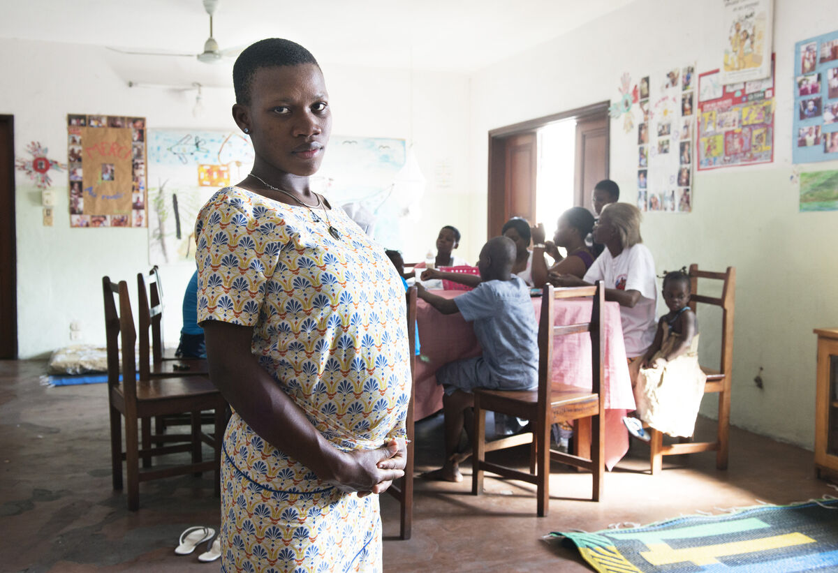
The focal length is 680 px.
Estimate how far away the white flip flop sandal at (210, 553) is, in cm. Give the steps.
Edges: (220, 538), (198, 560)
Real size ≈ 10.3 cm
Apparent size = √((220 - 198)² + (560 - 538)²) = 31 px
Distance from the camera = focal length × real size / apparent size = 680 × 10.3 / 31 = 225.9 cm
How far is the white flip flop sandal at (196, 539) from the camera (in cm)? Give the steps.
Edges: (175, 554), (210, 527)
Real size ≈ 15.5 cm
Apparent size = √((210 - 175)² + (554 - 527)²) = 44 px
Distance from the camera = focal length × real size / apparent size = 680 × 15.5 / 44 = 239.5 cm
